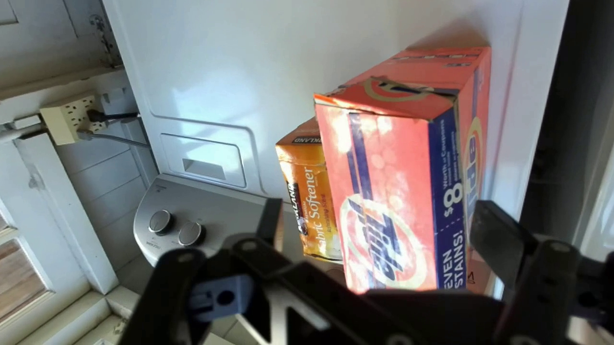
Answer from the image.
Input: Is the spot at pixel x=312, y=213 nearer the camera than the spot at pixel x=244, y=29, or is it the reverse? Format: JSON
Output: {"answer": "spot at pixel x=312, y=213"}
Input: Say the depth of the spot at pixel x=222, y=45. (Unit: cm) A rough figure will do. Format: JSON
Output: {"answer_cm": 57}
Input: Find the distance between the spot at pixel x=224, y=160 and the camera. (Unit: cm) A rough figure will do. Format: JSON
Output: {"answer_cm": 69}
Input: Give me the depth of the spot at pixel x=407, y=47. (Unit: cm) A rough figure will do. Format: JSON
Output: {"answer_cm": 43}
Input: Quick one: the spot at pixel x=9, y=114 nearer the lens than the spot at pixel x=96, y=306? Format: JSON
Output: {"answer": true}
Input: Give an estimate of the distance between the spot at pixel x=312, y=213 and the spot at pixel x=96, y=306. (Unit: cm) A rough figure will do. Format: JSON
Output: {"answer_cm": 74}
